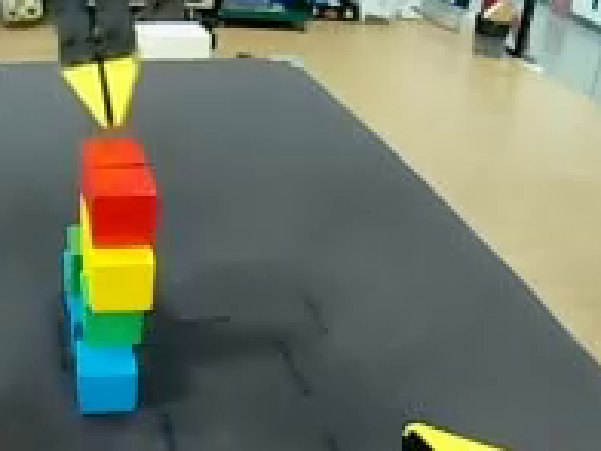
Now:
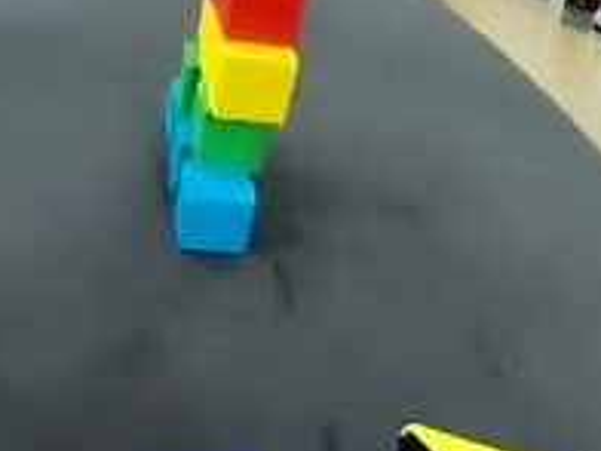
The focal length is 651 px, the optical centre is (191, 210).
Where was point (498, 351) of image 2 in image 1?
out of view
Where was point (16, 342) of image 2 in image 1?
out of view
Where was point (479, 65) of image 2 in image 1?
[360, 165]
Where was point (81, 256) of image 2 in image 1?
[2, 426]
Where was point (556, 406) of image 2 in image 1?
out of view
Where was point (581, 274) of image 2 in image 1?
[443, 377]
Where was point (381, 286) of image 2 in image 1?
[253, 422]
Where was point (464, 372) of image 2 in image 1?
out of view
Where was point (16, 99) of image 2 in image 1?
out of view
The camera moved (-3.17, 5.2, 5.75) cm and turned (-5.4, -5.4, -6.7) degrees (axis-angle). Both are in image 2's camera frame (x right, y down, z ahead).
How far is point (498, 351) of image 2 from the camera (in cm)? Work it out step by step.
Same point in image 1: out of view, so can't triangulate
Depth: about 25.1 cm
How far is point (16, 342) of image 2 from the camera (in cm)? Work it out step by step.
Same point in image 1: out of view, so can't triangulate
Depth: about 23.2 cm
